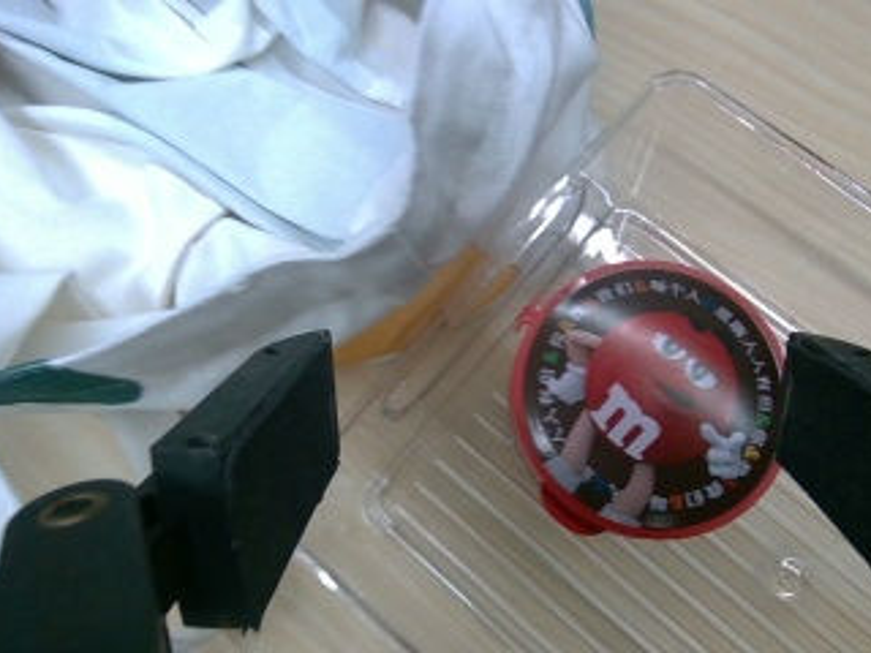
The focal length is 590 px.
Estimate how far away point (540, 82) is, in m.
0.14
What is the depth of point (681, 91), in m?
0.25
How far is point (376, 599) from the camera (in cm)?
19.7
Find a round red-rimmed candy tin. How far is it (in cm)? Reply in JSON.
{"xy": [646, 374], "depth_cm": 13.3}
